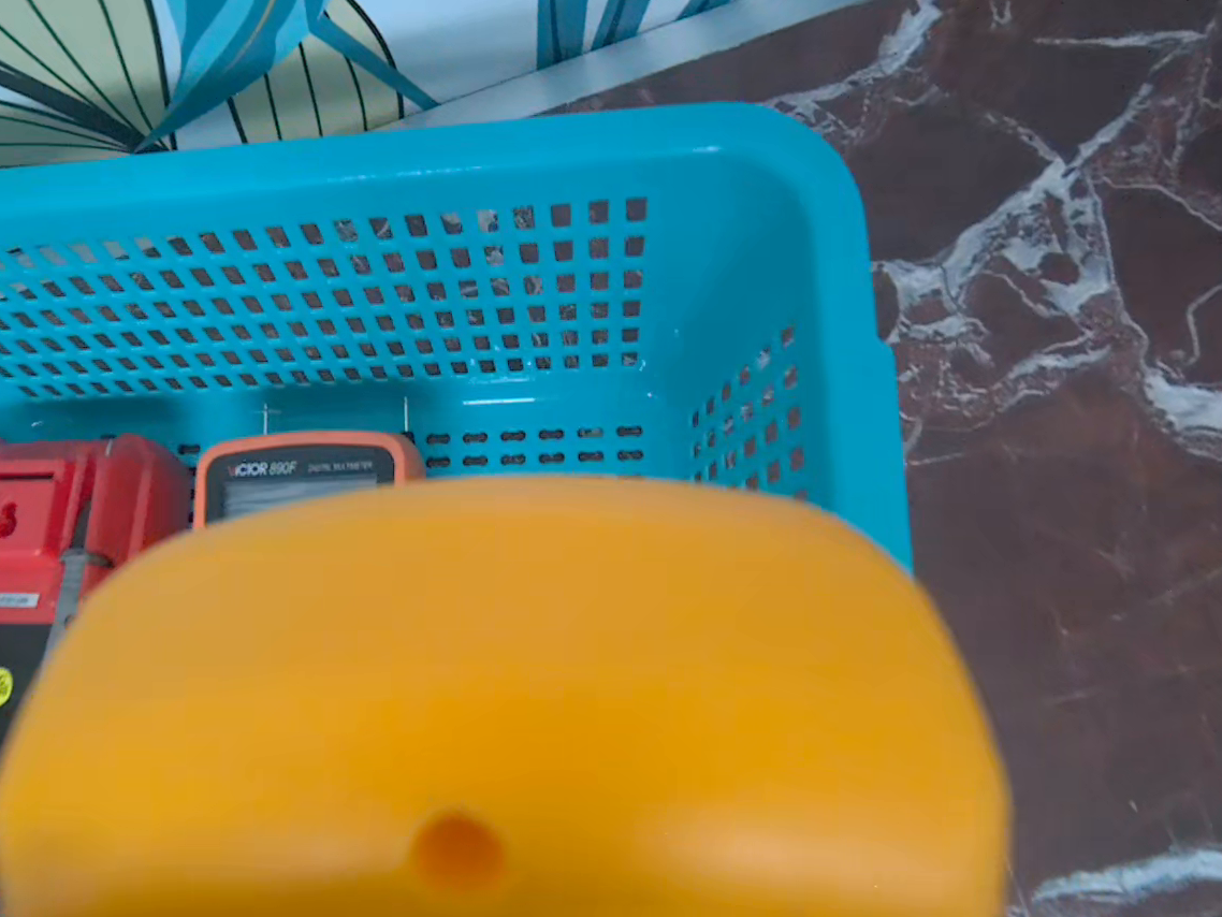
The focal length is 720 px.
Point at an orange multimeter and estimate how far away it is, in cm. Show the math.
Location: (275, 469)
Edge pixels: (198, 488), (411, 441)
Apparent size = sqrt((411 - 198)^2 + (488 - 441)^2) = 218 px
Actual size ≈ 7.6 cm
Depth = focal length * actual size / apparent size = 720 * 7.6 / 218 = 25.1 cm
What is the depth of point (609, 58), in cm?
32.1
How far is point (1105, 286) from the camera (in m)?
0.272
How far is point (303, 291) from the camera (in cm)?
23.9
